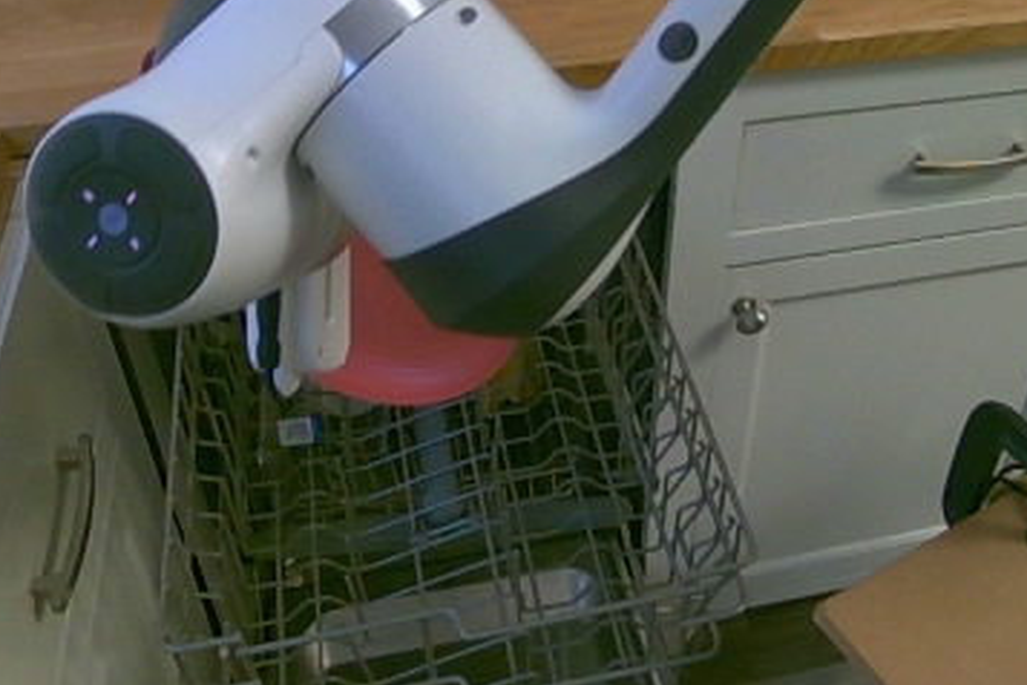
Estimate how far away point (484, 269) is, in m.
0.398
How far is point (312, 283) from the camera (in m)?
0.558
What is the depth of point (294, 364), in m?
0.559
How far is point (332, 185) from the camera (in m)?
0.416
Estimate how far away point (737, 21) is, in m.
0.385
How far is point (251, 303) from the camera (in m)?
0.555
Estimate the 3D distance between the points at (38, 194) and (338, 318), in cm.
24.6
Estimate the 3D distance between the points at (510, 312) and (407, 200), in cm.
5.5
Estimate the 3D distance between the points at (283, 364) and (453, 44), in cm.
22.6
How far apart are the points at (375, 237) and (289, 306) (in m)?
0.155
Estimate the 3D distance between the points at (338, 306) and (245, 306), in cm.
6.6
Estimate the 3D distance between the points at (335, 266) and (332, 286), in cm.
1.1
